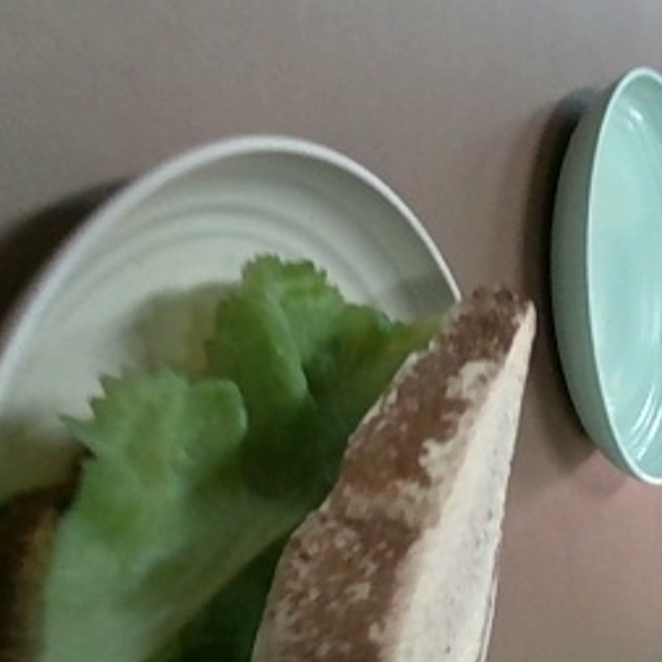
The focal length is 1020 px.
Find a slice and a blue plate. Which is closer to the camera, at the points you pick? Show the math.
Slice: pixel (372, 631), depth ≈ 14.4 cm
Blue plate: pixel (629, 234), depth ≈ 52.9 cm
Depths: 14.4 < 52.9
Closer to the camera: slice
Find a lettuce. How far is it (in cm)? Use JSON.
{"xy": [205, 469], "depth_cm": 19.2}
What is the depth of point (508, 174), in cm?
41.5
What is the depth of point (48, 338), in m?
0.198
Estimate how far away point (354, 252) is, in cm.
29.2
